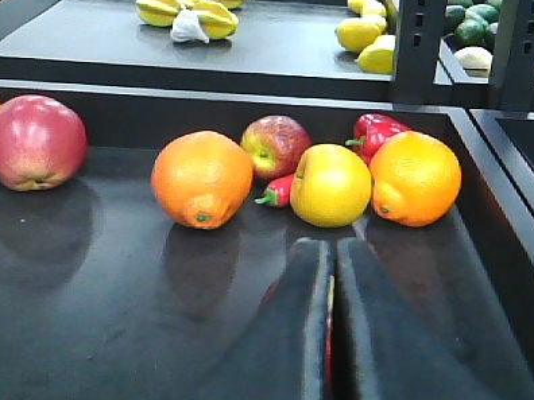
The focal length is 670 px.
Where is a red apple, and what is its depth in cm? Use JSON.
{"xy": [35, 140], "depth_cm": 66.3}
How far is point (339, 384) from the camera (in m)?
0.101
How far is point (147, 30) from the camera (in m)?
1.299
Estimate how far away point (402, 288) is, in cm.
59.2
